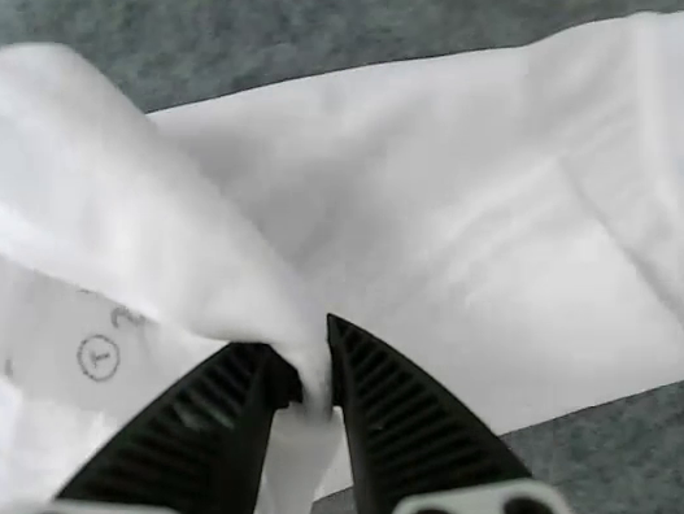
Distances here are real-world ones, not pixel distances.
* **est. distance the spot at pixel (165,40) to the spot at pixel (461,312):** 12.5cm
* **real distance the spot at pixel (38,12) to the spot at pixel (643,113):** 18.8cm
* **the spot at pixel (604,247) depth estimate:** 19.5cm
